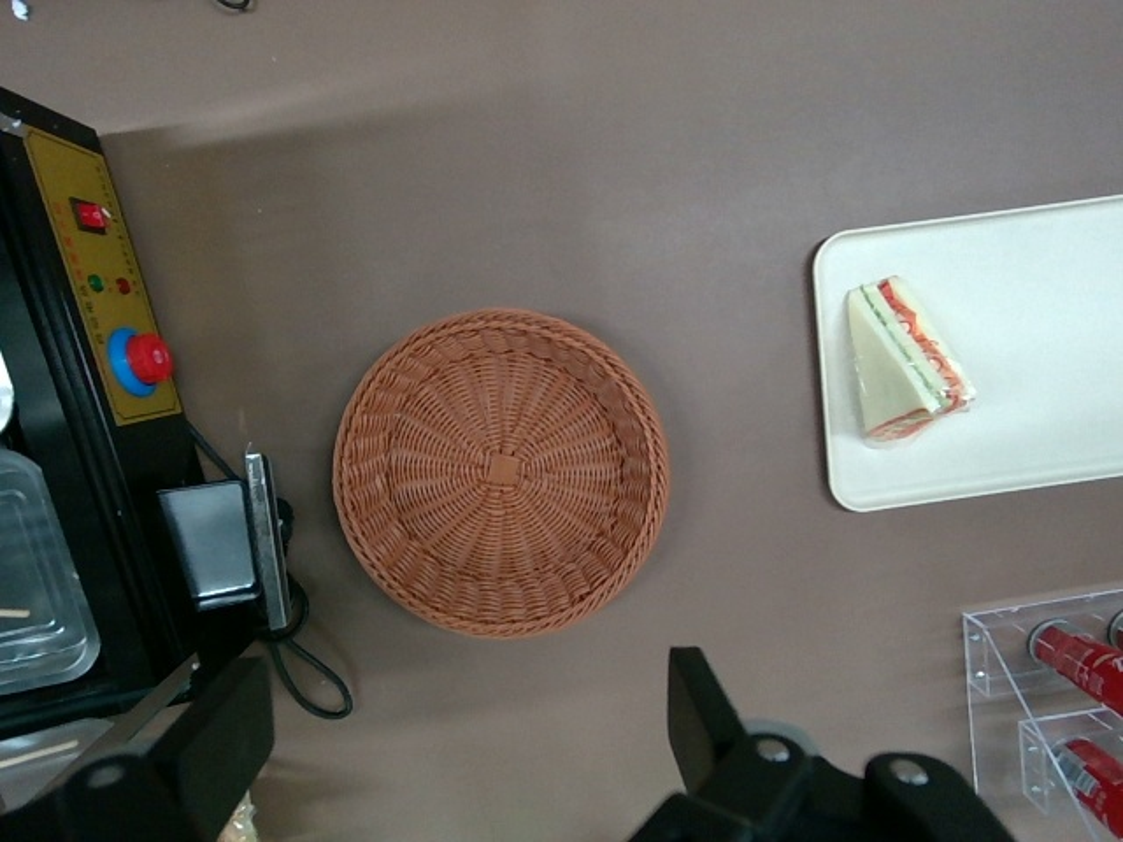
**Question:** If the image centre were the origin and the x-axis pointed right, would the sandwich's x value be negative or positive?
**Answer:** positive

**Question:** If a grasp were aimed at the exact centre of this view, on which side of the sandwich would the gripper close, left or right?
**Answer:** left

